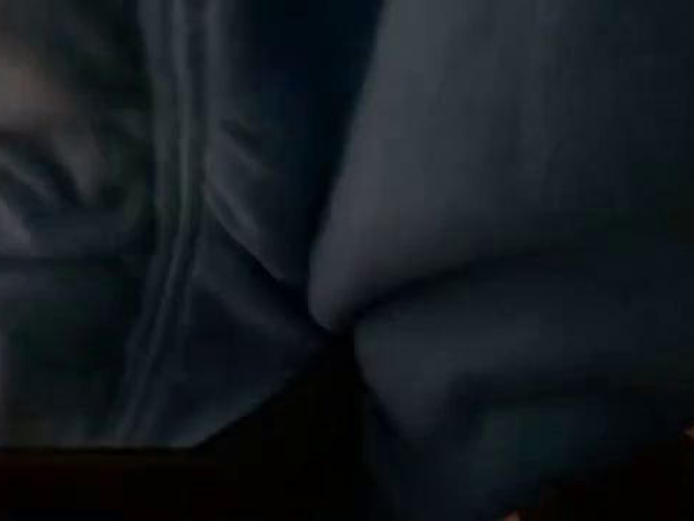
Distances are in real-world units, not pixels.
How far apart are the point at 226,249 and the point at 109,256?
0.119 feet

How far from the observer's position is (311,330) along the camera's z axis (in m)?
0.108

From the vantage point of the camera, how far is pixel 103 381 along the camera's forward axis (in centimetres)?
12.9

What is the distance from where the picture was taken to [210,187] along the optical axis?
11.3cm

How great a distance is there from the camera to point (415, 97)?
0.268 feet

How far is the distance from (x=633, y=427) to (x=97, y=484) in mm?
61

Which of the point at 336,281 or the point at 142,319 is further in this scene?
the point at 142,319

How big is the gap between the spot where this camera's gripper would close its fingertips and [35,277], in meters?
0.104

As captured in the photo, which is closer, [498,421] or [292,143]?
[498,421]

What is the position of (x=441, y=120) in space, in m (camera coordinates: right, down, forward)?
(0.016, -0.024, 0.079)

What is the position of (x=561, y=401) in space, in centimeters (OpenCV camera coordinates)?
(3.2, 2.1, 6.7)

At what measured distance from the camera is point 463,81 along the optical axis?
77 millimetres

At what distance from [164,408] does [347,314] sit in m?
0.062

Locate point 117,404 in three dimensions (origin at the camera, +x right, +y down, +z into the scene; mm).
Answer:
(-60, 38, 128)

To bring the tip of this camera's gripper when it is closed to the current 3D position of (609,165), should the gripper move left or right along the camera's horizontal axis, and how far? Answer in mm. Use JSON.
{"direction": "right", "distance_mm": 21}

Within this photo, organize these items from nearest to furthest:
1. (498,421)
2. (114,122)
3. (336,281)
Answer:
(498,421) < (336,281) < (114,122)

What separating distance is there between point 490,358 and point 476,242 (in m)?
0.019

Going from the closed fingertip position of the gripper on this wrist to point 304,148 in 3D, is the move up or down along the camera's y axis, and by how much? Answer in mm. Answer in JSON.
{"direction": "up", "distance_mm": 44}

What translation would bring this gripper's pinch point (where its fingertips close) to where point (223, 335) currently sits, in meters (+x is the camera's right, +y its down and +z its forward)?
(-0.048, -0.001, 0.007)

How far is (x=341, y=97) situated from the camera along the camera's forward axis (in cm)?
10.1

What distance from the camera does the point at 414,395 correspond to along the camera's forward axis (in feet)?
0.249

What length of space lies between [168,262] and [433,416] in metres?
0.078

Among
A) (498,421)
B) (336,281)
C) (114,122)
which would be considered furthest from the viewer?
(114,122)

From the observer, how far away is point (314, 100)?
0.338 feet

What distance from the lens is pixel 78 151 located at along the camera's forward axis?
0.127m

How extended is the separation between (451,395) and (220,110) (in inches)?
3.14

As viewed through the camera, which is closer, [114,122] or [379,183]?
[379,183]
